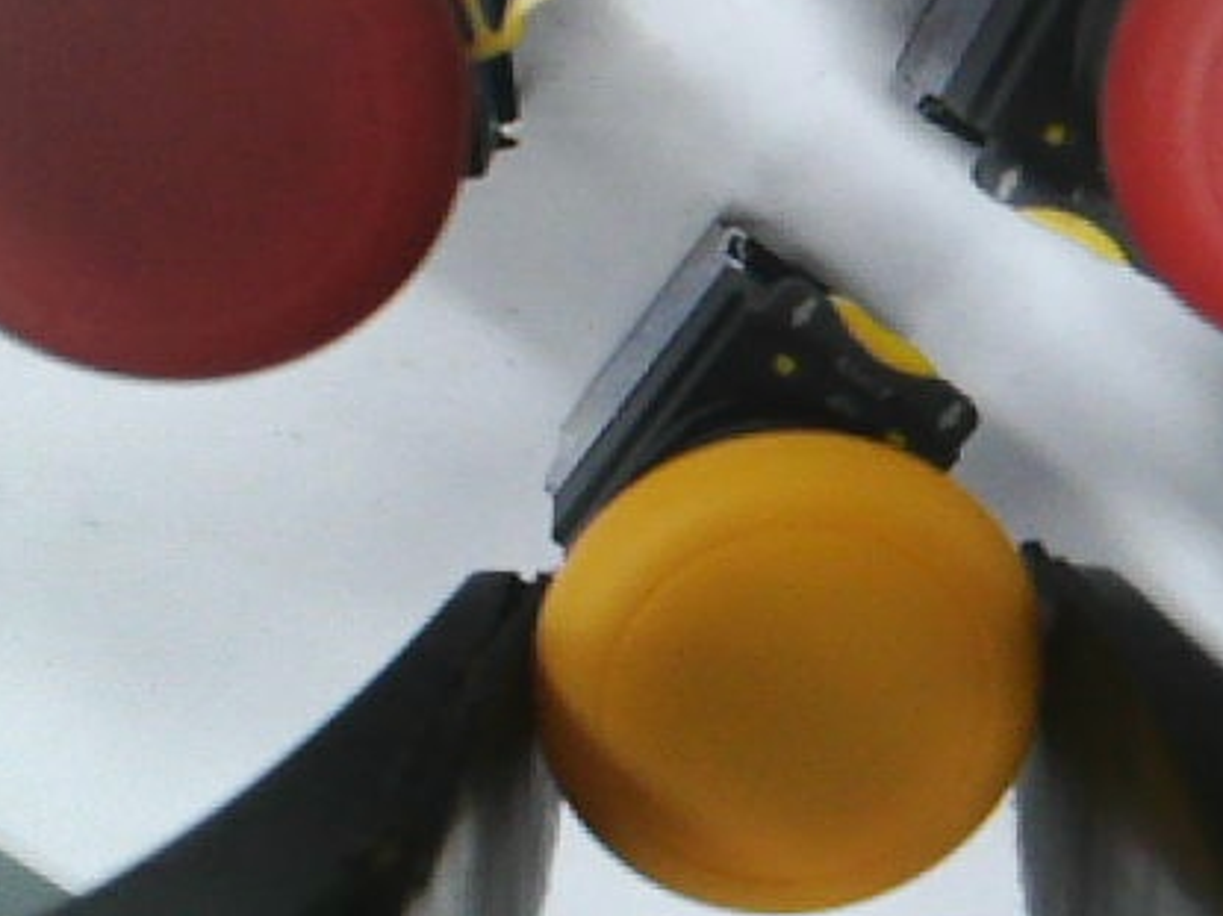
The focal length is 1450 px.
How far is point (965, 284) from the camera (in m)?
0.18
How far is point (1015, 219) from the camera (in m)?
0.18
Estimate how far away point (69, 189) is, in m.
0.09
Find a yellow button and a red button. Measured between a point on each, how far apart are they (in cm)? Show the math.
Yellow button: at (788, 637), depth ≈ 10.8 cm
Red button: at (160, 104), depth ≈ 9.1 cm
Gap across the image ≈ 5.4 cm
Depth gap = 10.8 - 9.1 = 1.7 cm
Total distance = √(gap across the image² + depth gap²) = √(5.4² + 1.7²) = 5.7 cm
